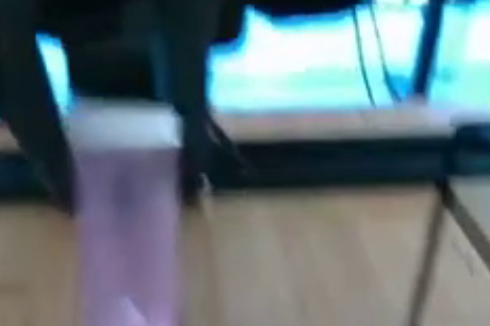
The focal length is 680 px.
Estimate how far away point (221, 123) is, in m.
0.727
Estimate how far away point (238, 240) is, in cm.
55.9
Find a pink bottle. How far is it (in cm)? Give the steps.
Location: (120, 131)
Opposite edges: (80, 242), (177, 242)
Apparent size = 177 - 80 = 97 px
Real size ≈ 2.3 cm
Depth = focal length · real size / apparent size = 680 · 2.3 / 97 = 16.1 cm
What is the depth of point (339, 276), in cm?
51.9
